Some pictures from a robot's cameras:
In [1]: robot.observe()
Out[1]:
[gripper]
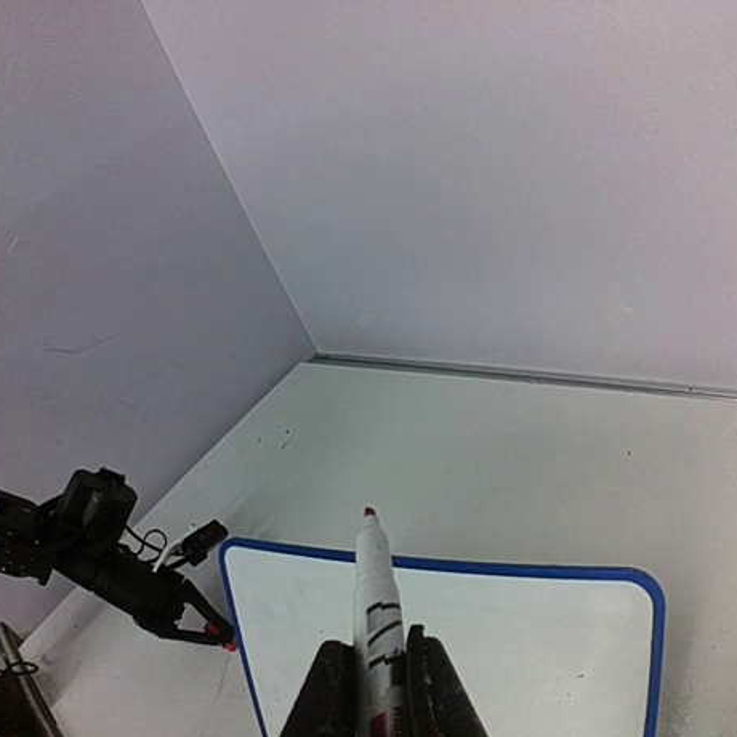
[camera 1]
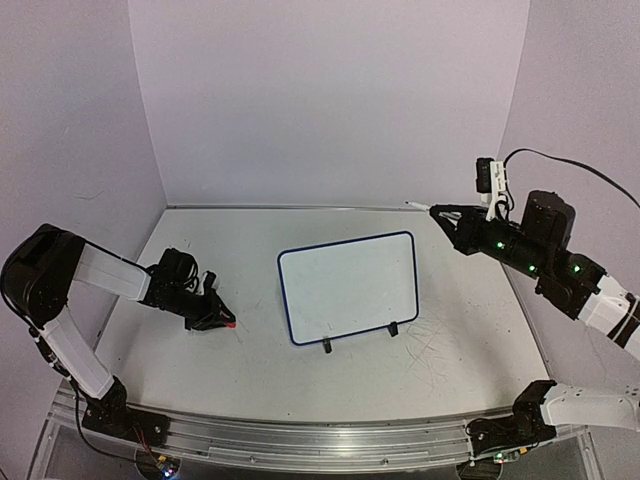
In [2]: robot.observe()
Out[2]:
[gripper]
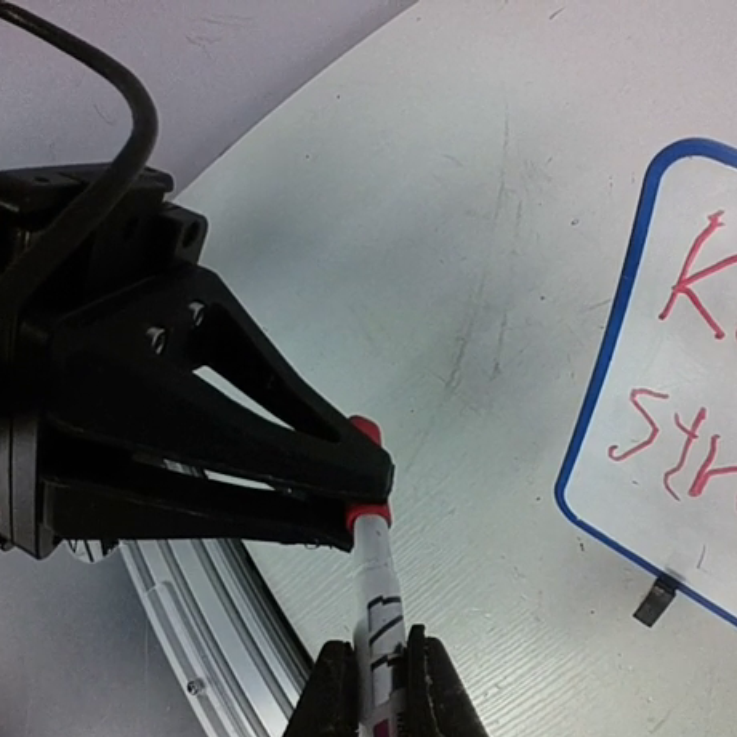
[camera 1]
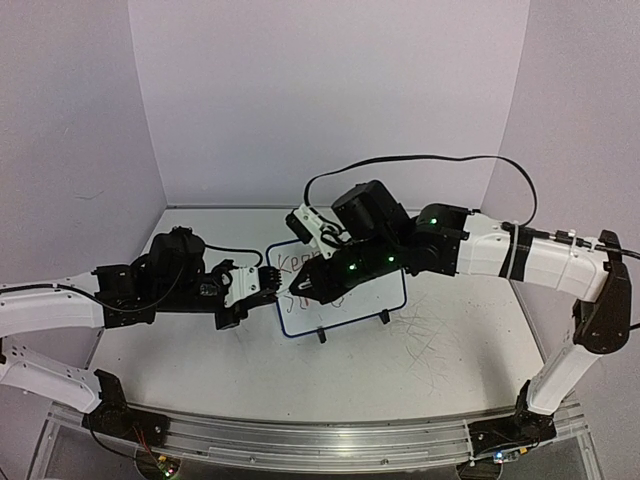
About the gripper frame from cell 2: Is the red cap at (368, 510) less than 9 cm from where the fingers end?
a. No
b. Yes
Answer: b. Yes
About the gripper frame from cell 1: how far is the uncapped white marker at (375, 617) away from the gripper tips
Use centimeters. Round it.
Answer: 1 cm.
